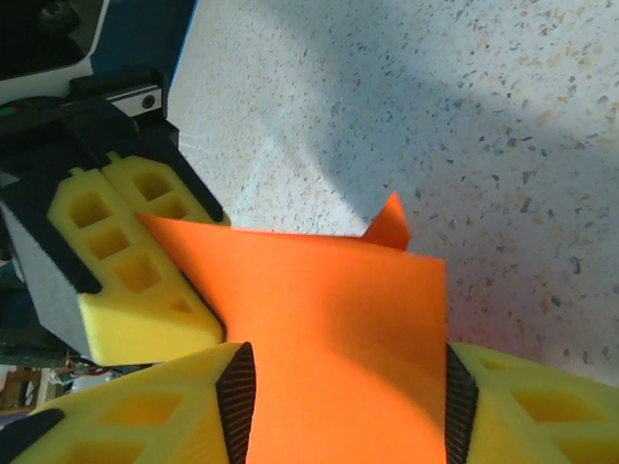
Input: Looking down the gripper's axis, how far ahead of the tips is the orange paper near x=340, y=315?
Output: 0.008 metres.
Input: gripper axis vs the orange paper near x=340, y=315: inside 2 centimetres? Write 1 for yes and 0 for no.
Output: 1
